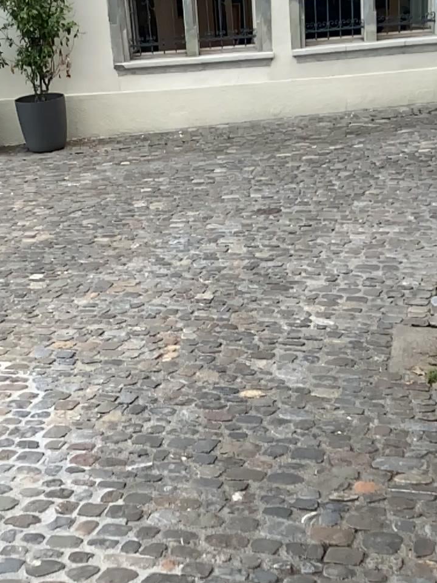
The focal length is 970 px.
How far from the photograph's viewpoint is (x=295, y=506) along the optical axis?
119 inches

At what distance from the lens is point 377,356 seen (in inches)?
169

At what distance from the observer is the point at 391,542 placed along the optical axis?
2.77m

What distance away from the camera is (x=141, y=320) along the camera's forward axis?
492 cm

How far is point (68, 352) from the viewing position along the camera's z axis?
15.0 ft

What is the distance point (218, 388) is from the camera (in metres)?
4.01

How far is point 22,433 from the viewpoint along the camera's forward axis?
12.2 ft

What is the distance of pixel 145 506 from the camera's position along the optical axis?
10.1 feet

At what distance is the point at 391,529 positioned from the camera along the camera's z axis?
2846 mm
